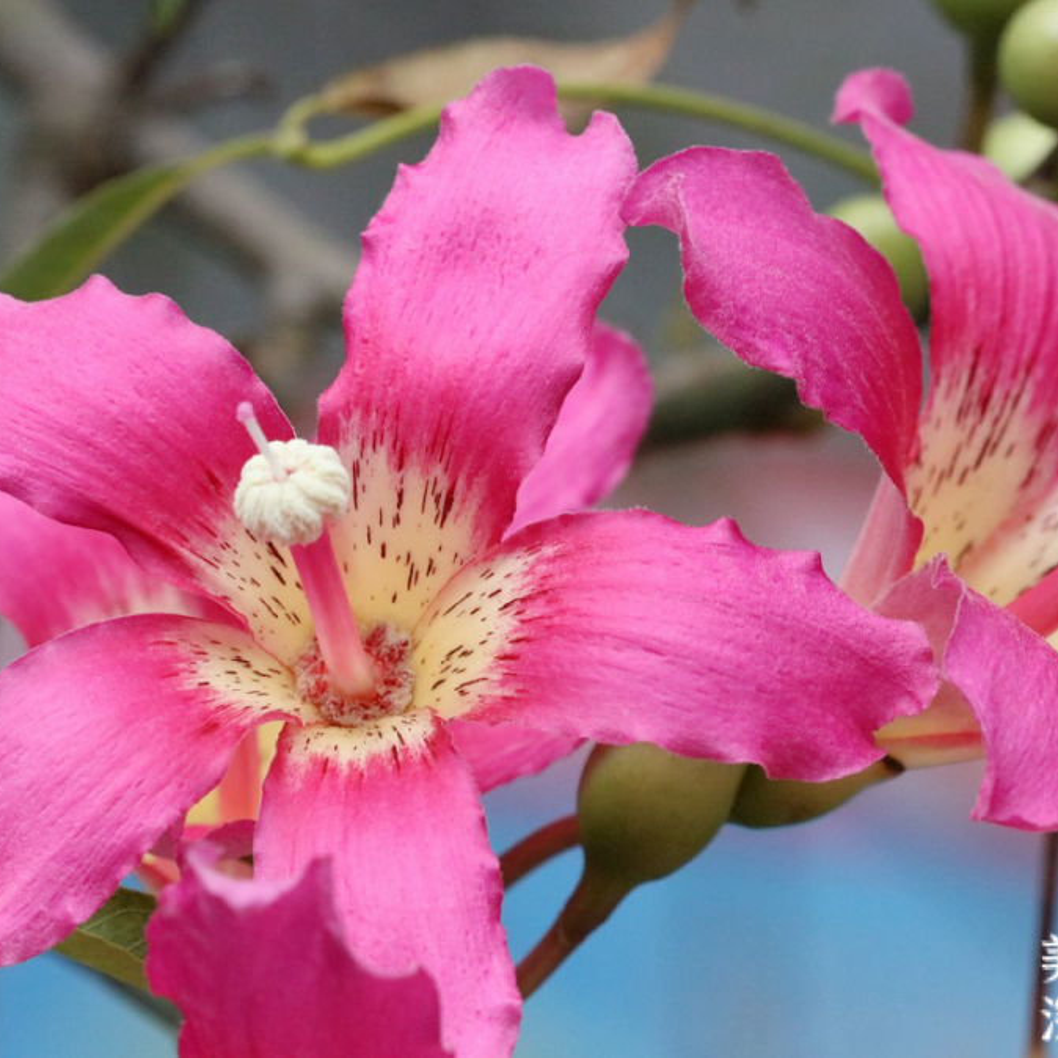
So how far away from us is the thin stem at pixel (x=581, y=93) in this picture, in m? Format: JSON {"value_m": 0.365}
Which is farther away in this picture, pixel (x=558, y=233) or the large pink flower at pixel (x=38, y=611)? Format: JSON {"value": "large pink flower at pixel (x=38, y=611)"}
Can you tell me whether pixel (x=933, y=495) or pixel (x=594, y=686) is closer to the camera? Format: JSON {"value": "pixel (x=594, y=686)"}
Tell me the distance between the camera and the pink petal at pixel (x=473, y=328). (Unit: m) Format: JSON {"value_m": 0.284}
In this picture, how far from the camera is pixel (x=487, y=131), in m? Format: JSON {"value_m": 0.287}
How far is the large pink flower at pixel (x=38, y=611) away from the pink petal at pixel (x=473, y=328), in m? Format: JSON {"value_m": 0.074}
